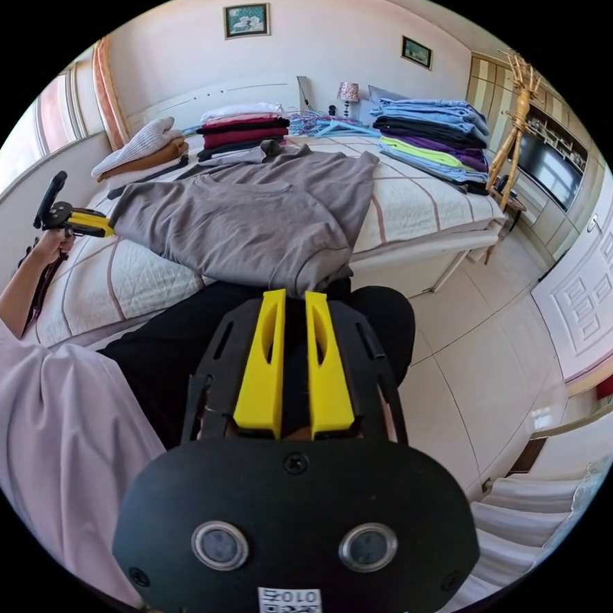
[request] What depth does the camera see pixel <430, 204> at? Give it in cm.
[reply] It's roughly 38.3 centimetres from the lens.
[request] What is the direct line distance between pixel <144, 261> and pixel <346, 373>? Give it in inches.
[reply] 14.7 inches
